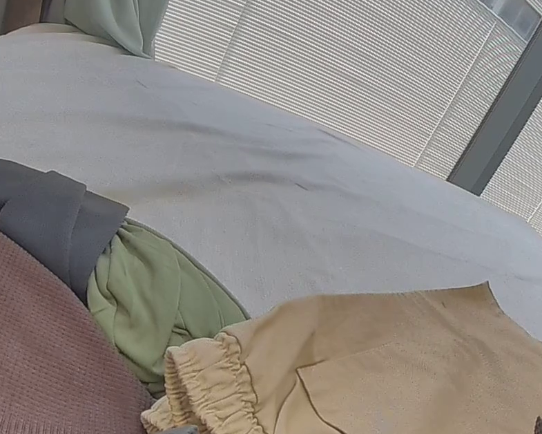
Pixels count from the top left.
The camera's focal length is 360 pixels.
point (x=163, y=220) distance to camera (mm) = 322
viewer distance to point (x=431, y=202) (mm) = 781
farther one between point (x=223, y=126) and point (x=479, y=145) = point (x=479, y=145)
point (x=480, y=213) distance from viewpoint (mm) = 975
nearer item, point (x=201, y=275) vs point (x=52, y=166) = point (x=201, y=275)
